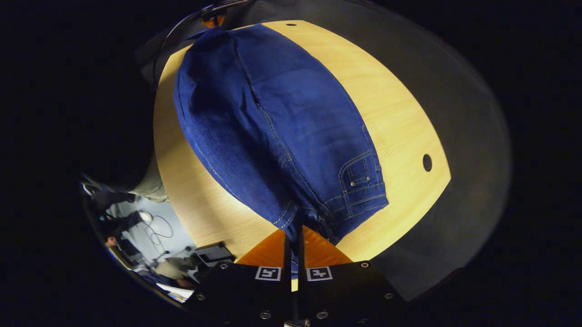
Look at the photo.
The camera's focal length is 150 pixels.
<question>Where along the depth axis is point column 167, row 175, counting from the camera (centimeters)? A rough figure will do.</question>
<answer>21</answer>
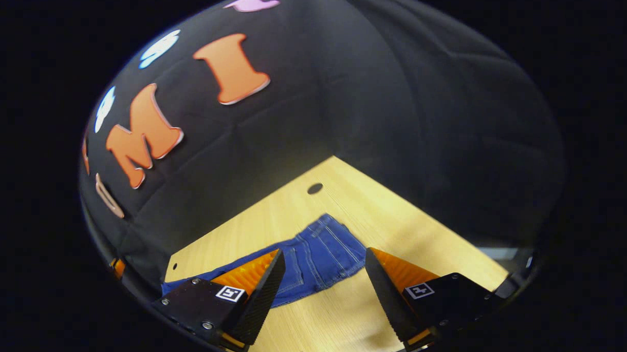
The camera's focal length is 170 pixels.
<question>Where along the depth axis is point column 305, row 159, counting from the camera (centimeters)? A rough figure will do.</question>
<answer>57</answer>
